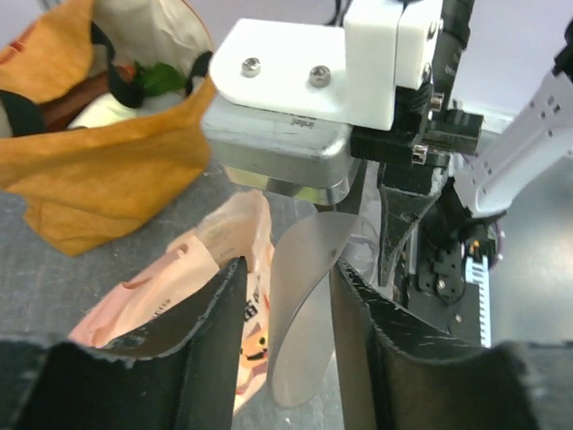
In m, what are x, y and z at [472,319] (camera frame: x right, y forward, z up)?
(0.278, 0.576, -0.156)

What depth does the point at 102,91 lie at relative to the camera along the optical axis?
19.14 inches

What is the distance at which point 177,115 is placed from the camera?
1.253 ft

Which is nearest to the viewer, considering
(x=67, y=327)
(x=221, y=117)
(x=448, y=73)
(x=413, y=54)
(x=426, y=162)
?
(x=413, y=54)

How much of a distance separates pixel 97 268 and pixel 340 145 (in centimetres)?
54.6

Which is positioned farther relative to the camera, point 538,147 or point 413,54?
point 538,147

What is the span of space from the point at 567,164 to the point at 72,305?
34.76 inches

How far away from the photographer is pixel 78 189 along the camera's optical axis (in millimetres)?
447

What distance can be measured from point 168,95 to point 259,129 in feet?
1.51

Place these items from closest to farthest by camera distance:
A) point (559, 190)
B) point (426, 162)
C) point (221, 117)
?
point (221, 117)
point (426, 162)
point (559, 190)

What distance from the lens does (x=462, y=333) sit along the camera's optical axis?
0.56 meters

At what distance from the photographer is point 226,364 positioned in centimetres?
8.7

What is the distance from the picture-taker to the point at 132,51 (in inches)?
19.27

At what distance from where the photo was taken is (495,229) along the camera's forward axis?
2.147 ft

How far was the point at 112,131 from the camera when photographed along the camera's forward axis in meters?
0.37

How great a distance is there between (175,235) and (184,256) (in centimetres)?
28.9

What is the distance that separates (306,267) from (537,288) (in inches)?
23.20

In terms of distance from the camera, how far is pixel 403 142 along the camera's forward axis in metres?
0.10

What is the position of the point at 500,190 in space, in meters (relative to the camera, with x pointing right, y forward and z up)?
(0.250, 0.454, 0.029)

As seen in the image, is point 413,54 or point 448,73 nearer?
point 413,54

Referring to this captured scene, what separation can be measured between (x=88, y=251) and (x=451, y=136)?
552 millimetres

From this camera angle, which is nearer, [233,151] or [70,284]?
[233,151]

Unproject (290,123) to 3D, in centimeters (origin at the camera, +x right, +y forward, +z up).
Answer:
(0.1, 9.9, 2.3)
